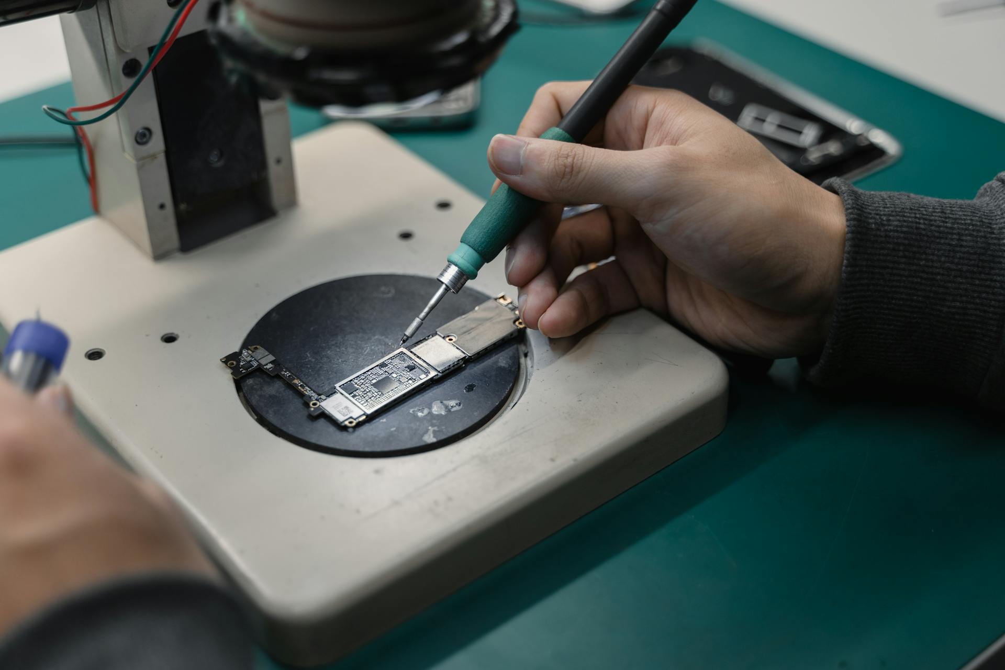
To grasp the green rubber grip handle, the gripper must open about 0.6 inches.
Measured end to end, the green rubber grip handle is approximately 2.3 inches.
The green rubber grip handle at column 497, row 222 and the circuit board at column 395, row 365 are 2.4 inches apart.
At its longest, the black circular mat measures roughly 3.5 inches.
